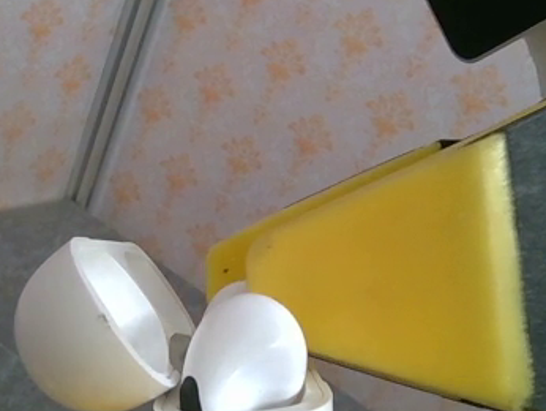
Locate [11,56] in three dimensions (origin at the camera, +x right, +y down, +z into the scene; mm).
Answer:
(-284, -162, 669)

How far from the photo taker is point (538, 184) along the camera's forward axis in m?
0.081

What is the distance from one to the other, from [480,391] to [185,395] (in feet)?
0.122

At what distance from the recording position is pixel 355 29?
688mm

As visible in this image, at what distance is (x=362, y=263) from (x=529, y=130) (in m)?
0.027

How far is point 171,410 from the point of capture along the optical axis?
0.225 ft

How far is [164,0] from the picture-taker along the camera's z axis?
77.8cm

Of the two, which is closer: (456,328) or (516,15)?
(456,328)

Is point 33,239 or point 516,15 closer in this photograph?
point 516,15

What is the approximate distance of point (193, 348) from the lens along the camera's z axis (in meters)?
0.072

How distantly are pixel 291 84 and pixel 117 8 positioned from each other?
24.0cm

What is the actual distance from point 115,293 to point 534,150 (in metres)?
0.055

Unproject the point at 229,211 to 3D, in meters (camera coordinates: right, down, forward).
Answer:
(-0.056, 0.008, 0.786)

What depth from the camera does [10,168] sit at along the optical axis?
29.40 inches

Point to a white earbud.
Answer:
[250, 350]

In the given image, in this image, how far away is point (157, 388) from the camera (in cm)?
6.8

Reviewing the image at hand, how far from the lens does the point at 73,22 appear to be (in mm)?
721

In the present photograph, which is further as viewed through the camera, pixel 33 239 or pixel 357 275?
pixel 33 239
